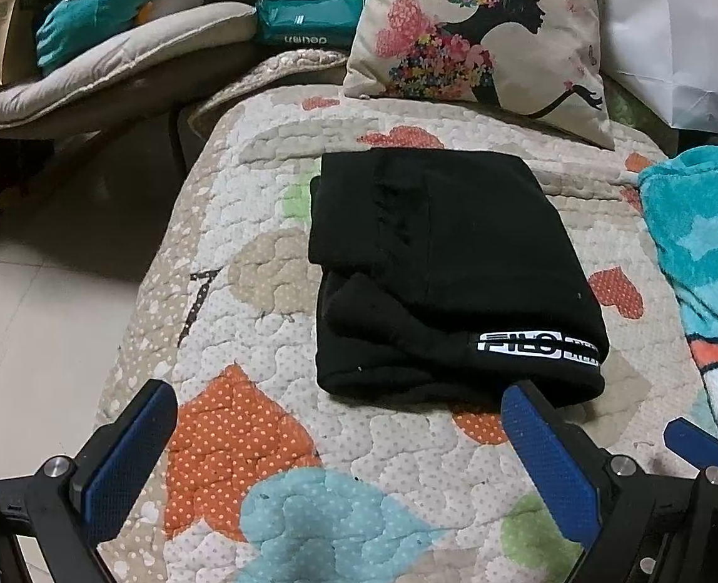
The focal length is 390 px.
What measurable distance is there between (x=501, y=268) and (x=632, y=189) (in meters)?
0.317

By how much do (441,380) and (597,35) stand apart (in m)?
0.543

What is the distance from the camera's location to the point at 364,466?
180mm

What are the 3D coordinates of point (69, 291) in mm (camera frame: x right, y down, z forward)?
(-594, 10, 627)

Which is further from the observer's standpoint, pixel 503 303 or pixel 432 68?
pixel 432 68

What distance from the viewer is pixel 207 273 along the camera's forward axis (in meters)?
0.257

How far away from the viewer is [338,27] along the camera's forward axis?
1.451 ft

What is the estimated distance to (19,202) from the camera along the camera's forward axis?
0.732 meters

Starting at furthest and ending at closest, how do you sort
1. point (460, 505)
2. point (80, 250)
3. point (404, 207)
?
point (80, 250)
point (404, 207)
point (460, 505)

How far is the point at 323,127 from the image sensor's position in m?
0.379

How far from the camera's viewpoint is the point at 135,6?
392mm

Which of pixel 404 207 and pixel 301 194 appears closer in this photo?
pixel 404 207

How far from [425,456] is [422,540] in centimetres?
4.5

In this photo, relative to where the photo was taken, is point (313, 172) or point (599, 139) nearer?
point (313, 172)

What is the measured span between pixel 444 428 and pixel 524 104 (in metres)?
0.405

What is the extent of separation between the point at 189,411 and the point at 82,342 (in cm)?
55.3

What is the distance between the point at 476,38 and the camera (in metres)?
0.370

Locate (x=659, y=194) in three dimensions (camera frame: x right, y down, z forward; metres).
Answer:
(0.337, -0.101, 0.322)

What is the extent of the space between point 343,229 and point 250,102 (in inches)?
12.78

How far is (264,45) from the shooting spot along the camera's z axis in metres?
0.456

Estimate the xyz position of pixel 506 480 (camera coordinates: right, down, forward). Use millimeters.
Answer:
(80, 102, 180)

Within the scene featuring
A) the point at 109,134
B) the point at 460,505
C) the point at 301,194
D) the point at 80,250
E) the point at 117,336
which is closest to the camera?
the point at 460,505

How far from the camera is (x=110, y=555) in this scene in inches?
5.48
